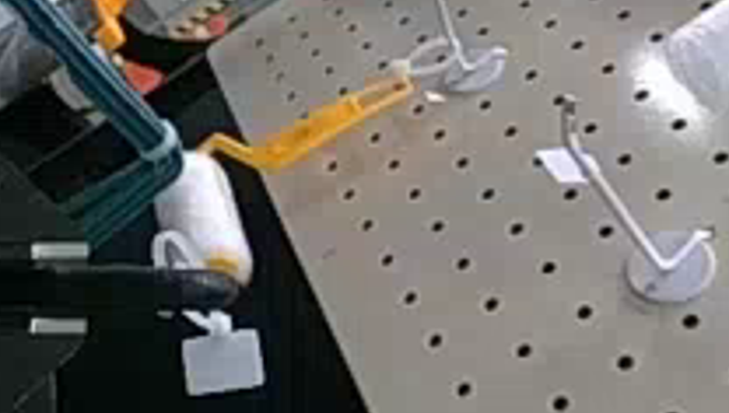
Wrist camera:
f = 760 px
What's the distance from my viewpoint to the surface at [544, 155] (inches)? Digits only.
10.3
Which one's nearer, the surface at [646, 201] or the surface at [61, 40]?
surface at [61, 40]
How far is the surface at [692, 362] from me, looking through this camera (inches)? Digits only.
10.6
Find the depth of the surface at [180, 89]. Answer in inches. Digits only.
24.1
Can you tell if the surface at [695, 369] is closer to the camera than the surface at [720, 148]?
Yes
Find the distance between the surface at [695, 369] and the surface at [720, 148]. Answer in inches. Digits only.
4.2
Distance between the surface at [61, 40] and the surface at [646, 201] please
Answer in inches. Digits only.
9.4
